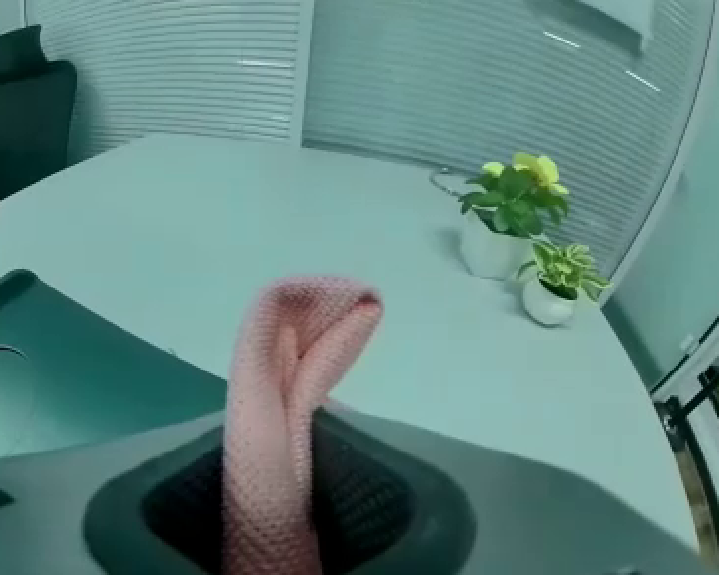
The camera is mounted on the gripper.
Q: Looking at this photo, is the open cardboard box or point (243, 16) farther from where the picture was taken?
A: I can't spot any open cardboard box.
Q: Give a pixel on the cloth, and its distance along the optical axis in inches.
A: (279, 471), 2.8 in
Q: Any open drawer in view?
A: no
